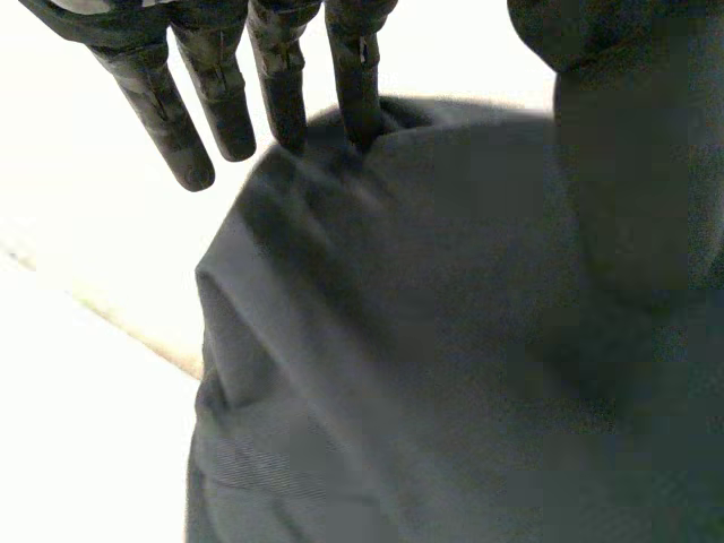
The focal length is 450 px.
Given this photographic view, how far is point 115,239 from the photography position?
0.512 m

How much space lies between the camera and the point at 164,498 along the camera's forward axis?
500 millimetres

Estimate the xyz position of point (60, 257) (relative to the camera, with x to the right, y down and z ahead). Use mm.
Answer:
(-351, -21, 510)

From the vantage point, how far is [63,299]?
506 millimetres

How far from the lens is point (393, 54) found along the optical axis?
503mm

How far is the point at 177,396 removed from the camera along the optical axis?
1.719ft

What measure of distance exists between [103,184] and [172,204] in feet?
0.256

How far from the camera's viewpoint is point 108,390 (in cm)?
50.2

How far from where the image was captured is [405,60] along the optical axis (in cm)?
50.6

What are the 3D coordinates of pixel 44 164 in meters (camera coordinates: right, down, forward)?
(-0.355, -0.124, 0.490)

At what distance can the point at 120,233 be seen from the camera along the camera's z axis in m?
0.511

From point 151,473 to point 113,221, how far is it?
0.956ft

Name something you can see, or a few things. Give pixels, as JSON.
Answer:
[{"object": "dark garment", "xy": [453, 338]}]

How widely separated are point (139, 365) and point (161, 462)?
4.45 inches

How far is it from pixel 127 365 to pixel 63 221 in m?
0.181
